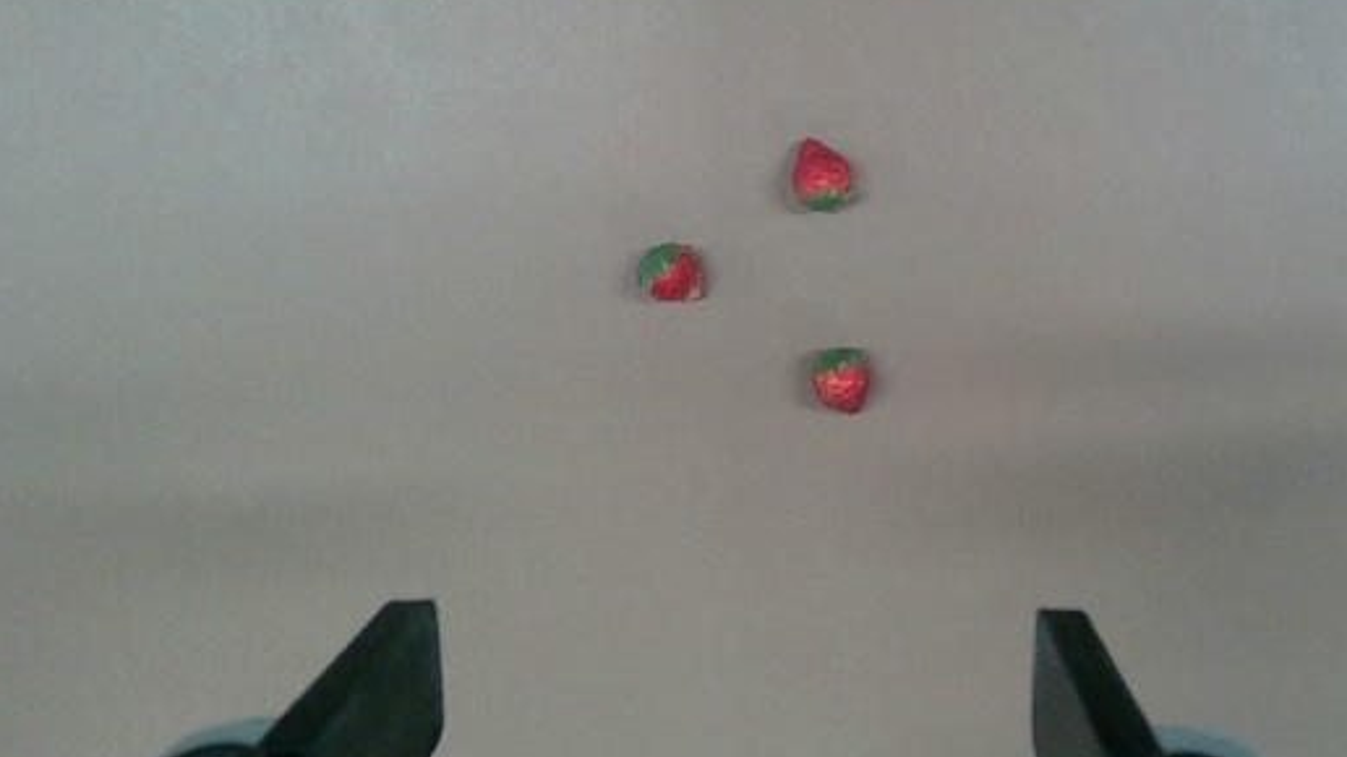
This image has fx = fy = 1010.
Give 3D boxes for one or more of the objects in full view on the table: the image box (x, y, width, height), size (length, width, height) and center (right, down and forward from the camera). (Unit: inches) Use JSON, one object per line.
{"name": "red strawberry", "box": [640, 243, 65, 60], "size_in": [1.2, 1.1, 1.0], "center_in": [0.0, -2.3, 21.7]}
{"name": "red strawberry", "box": [812, 347, 60, 68], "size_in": [1.2, 1.1, 1.2], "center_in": [3.6, 0.0, 21.7]}

